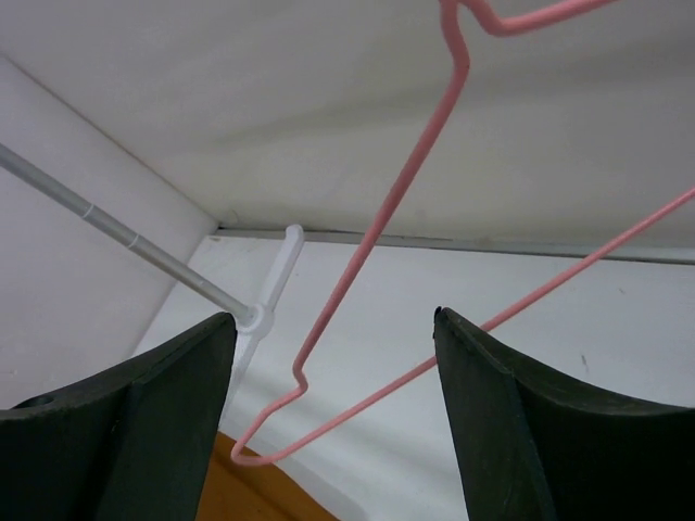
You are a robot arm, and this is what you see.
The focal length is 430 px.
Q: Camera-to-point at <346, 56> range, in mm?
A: About 407 millimetres
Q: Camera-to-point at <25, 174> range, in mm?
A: About 442 millimetres
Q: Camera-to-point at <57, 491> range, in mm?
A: About 61 millimetres
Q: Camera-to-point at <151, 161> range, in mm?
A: About 872 millimetres
